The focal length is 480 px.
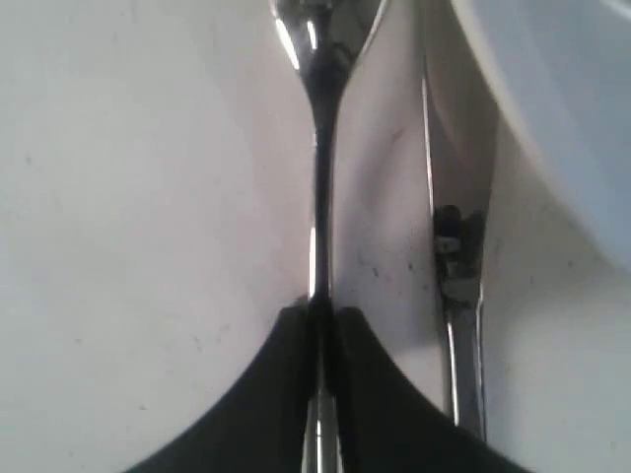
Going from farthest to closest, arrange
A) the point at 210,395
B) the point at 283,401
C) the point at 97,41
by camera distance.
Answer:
the point at 210,395
the point at 97,41
the point at 283,401

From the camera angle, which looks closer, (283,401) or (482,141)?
(283,401)

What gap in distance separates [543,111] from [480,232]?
0.113ft

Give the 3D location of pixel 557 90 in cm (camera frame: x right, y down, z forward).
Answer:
(4.8, -2.4, 9.6)

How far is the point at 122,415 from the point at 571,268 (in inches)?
4.74

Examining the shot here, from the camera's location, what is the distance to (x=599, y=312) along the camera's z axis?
128 millimetres

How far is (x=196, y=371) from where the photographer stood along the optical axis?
0.123 metres

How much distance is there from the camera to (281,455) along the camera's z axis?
0.062 m

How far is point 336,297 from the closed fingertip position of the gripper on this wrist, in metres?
0.012

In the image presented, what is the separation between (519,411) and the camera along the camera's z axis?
0.438ft

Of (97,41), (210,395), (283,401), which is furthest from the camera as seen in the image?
(210,395)

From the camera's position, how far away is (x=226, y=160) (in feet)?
0.360

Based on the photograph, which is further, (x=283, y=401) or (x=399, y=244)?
(x=399, y=244)

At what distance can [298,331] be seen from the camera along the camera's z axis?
0.328 feet

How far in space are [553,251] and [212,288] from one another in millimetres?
85

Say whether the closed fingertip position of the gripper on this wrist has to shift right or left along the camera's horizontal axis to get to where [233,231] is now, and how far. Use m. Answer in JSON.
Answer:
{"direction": "left", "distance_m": 0.021}

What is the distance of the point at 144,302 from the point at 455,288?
0.077 meters

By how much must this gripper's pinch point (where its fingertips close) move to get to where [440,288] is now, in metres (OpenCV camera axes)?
(0.030, -0.014, 0.001)

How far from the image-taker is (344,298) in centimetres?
12.0

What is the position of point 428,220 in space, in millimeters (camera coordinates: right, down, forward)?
(27, 1, 116)

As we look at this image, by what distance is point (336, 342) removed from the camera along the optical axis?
97 mm

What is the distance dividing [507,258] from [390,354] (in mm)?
38

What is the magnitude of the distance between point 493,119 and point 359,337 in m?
0.058

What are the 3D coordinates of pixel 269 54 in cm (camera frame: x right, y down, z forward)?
(-1.0, -3.4, 10.4)

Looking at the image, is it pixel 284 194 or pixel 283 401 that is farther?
pixel 284 194

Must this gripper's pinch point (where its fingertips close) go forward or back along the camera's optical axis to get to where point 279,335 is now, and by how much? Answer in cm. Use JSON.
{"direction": "back", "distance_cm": 1.8}

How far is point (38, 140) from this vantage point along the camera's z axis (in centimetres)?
10.9
